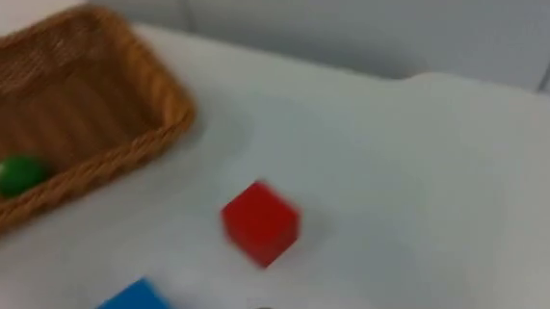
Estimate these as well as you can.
Query: What gripper opening do I need for the red cube (centimetres)? No need to be exact.
Result: 6
Query: Need depth of the green ball from the camera. Use centimetres. No need to be exact.
Result: 51
